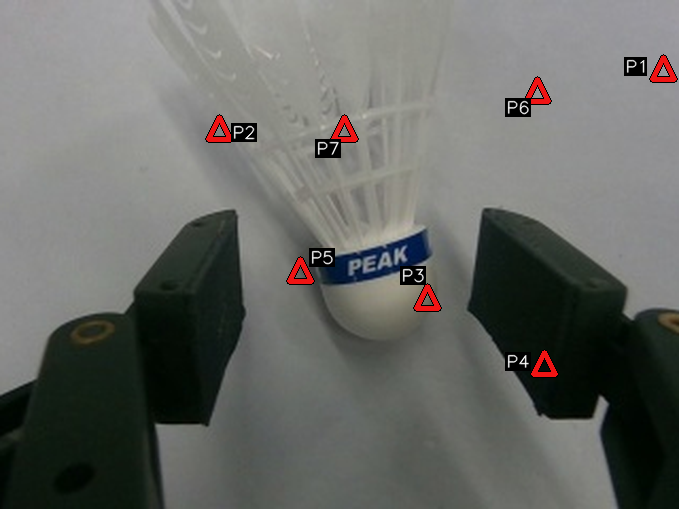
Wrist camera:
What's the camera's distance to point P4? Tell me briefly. Its depth is about 0.076 m.
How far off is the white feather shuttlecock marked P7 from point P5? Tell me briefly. Close to 0.045 m.
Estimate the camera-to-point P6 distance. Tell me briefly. I'd say 0.124 m.
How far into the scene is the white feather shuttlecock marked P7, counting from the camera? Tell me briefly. I'd estimate 0.084 m.
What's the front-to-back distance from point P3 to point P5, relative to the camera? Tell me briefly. Roughly 0.020 m.
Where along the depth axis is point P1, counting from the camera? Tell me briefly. Close to 0.125 m.
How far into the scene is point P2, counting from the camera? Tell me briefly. 0.123 m from the camera.
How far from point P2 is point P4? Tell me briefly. approx 0.096 m
